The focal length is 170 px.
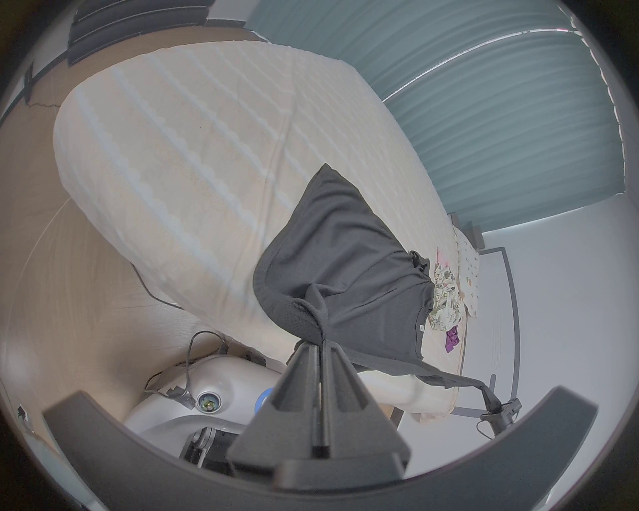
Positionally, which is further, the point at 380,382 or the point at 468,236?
the point at 468,236

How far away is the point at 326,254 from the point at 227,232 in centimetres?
15.4

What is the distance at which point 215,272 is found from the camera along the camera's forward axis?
187mm

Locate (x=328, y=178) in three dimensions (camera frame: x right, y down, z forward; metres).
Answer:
(0.020, -0.154, 0.327)

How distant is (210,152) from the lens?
196 millimetres

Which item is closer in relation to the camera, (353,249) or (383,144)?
(353,249)

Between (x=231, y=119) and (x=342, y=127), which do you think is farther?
(x=342, y=127)

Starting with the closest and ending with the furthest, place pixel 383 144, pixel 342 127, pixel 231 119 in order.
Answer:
1. pixel 231 119
2. pixel 342 127
3. pixel 383 144

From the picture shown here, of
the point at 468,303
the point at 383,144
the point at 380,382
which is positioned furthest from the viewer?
the point at 468,303

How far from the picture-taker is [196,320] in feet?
1.508

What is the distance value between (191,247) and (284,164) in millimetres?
201

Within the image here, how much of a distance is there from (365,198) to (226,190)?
329mm

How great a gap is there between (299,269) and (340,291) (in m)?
0.084

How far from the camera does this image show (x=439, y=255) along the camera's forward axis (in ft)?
2.517

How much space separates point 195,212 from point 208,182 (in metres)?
0.045

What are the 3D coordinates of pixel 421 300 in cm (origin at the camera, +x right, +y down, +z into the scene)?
(35.4, 15.4, 53.2)

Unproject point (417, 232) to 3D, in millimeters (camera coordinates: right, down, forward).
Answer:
(397, -94, 634)

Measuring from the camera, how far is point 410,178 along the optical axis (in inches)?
29.30

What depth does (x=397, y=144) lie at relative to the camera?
30.54 inches

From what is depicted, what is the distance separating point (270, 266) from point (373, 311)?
241mm

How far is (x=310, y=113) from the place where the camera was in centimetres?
35.6

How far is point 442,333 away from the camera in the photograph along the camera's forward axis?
2.242ft

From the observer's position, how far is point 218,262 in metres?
0.190
